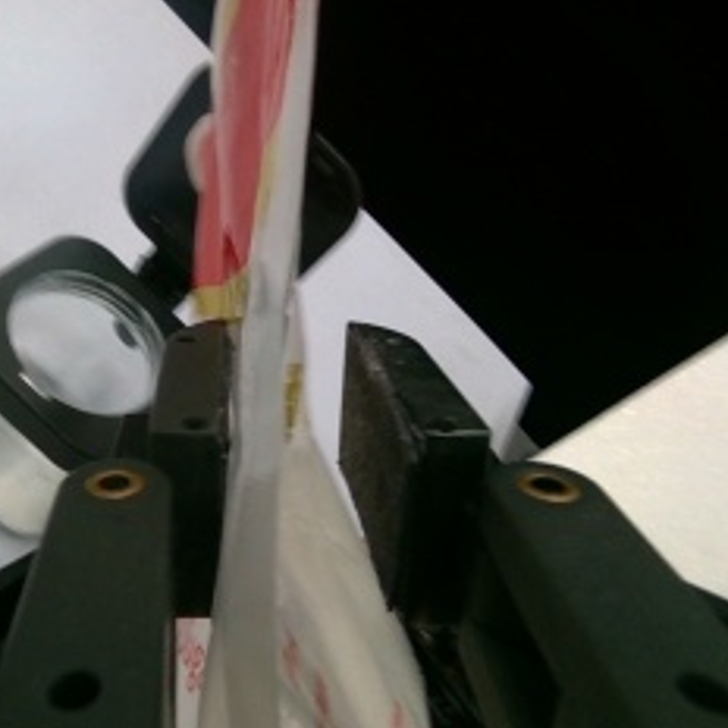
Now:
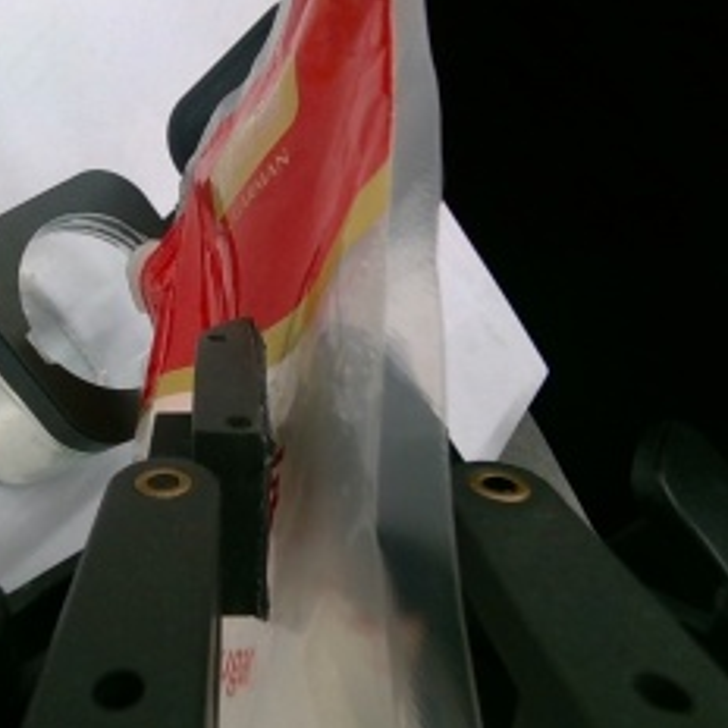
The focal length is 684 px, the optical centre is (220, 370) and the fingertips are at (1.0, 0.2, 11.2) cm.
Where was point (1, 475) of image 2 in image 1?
[17, 526]
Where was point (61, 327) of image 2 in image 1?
[55, 389]
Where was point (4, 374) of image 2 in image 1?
[7, 415]
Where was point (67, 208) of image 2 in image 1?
[45, 267]
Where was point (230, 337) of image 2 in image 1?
[199, 338]
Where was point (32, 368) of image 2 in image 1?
[33, 404]
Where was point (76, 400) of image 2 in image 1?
[76, 426]
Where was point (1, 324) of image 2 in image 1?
out of view
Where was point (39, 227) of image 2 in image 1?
[21, 284]
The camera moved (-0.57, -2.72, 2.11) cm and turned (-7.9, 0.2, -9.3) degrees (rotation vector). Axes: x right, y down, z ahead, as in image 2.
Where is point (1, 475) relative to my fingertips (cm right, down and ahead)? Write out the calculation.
In image 1: (17, 526)
Lens distortion: small
Without the rotation = (17, 526) rotated by (7.9, -0.2, 9.3) degrees = (4, 396)
Shift in y = 396 - 475 = -79 px
Pixels from centre = 396 - 370 = 26 px
Depth = (focal length × move down - pixels from centre × move ahead) / shift = (684 × (-2.72) - 26 × 2.11) / (-79) = (-1860.48 - 54.86) / (-79) = -1915.34 / (-79) = 24.2 cm
Right of the camera = (x - centre x) × depth / focal length = (1 - 220) × 24.2 / 684 = -7.7 cm
Down from the camera = (y - centre y) × depth / focal length = (475 - 370) × 24.2 / 684 = 3.7 cm
Offset = (right, down, depth) - fingertips = (-7.7, 3.7, 24.2) - (1.0, 0.2, 11.2) = (-8.7, 3.5, 13.0) cm
Between the fingers? no
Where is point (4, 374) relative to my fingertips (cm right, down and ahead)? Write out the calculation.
In image 1: (7, 415)
Lens distortion: small
Without the rotation = (7, 415) rotated by (7.9, -0.2, 9.3) degrees = (7, 286)
Shift in y = 286 - 374 = -88 px
Pixels from centre = 286 - 370 = -84 px
Depth = (focal length × move down - pixels from centre × move ahead) / shift = (684 × (-2.72) - (-84) × 2.11) / (-88) = (-1860.48 - (-177.24)) / (-88) = -1683.24 / (-88) = 19.1 cm
Right of the camera = (x - centre x) × depth / focal length = (4 - 220) × 19.1 / 684 = -6.0 cm
Down from the camera = (y - centre y) × depth / focal length = (374 - 370) × 19.1 / 684 = 0.1 cm
Offset = (right, down, depth) - fingertips = (-6.0, 0.1, 19.1) - (1.0, 0.2, 11.2) = (-7.0, -0.1, 7.9) cm
Between the fingers? no
